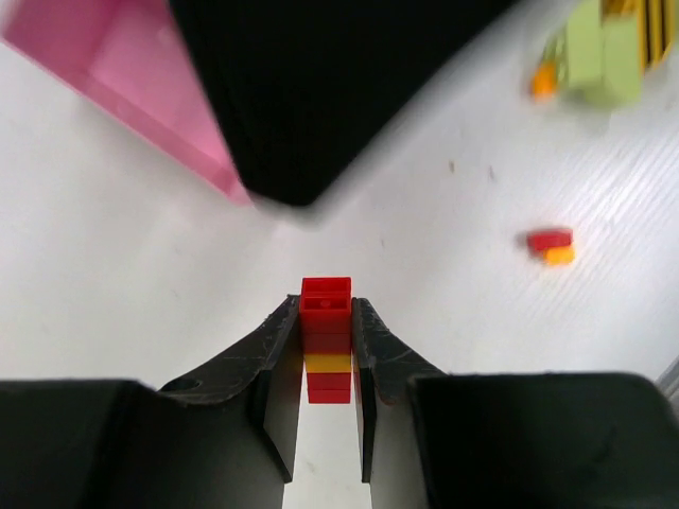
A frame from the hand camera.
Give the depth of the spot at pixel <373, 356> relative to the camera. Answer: About 3.6 inches.
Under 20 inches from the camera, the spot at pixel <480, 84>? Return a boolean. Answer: true
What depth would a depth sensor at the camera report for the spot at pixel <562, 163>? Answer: About 10.9 inches from the camera.
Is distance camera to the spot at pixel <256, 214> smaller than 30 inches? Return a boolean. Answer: true
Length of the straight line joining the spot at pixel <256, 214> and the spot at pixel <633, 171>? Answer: I'd say 10.2 inches.
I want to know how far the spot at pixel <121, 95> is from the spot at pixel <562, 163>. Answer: Roughly 12.3 inches in a straight line.
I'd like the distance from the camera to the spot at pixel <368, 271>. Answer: I'd say 11.8 inches.
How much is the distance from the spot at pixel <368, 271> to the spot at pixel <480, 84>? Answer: That's roughly 5.8 inches.
